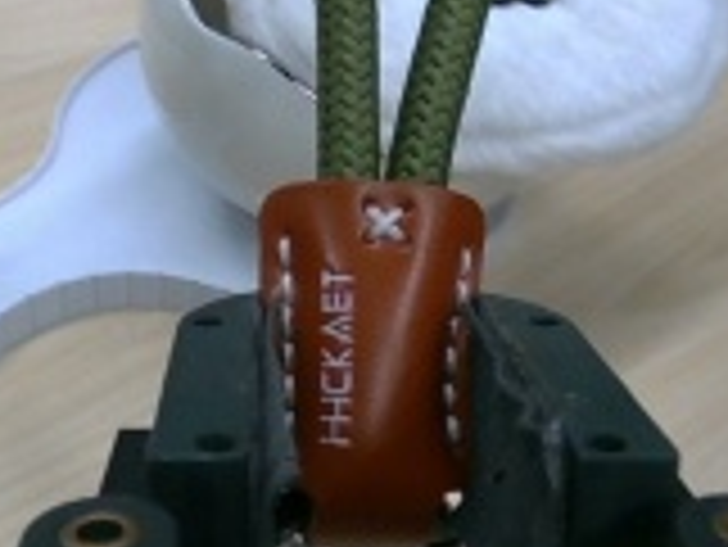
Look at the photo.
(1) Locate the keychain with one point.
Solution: (373, 336)
